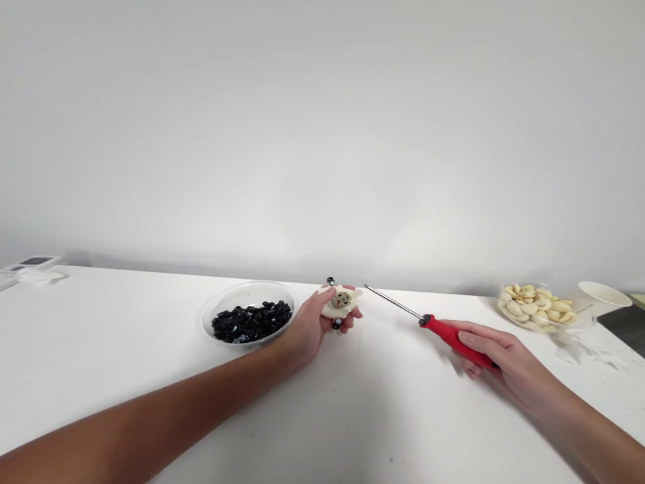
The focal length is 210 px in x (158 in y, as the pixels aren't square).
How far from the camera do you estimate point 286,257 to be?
503 millimetres

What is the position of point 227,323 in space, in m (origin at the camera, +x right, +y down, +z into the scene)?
(-0.140, 0.163, 0.333)

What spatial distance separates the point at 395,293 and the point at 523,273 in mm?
363

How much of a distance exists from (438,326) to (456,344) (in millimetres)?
33

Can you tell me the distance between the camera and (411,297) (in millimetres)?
432

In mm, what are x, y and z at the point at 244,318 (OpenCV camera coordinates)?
(-119, 159, 343)

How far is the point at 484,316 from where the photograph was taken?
38.0 centimetres

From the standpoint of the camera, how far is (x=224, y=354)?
304mm

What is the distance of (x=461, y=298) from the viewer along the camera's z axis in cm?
42.7

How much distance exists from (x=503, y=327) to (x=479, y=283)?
173 millimetres

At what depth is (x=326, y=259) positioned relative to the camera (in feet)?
1.599

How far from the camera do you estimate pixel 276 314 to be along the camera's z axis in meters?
0.348

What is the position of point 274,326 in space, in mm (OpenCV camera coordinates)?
(-74, 176, 342)

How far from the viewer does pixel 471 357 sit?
0.249m

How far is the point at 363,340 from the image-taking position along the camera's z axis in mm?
340
